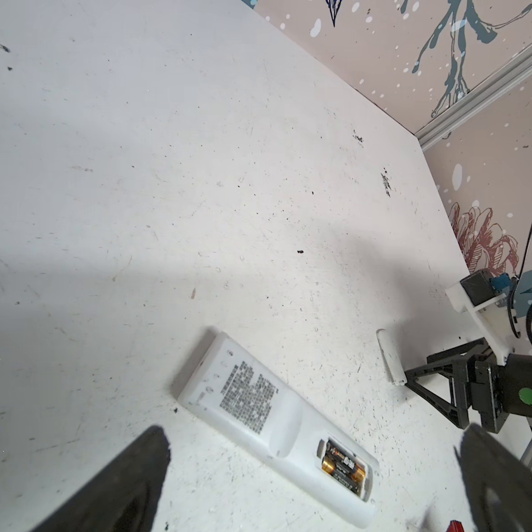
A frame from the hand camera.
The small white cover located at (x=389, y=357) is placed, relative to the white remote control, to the right in this shot.
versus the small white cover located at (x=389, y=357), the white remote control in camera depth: closer
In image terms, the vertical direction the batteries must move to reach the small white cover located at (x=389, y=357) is up.
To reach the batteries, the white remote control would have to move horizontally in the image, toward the right.
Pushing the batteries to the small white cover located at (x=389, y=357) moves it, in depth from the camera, farther
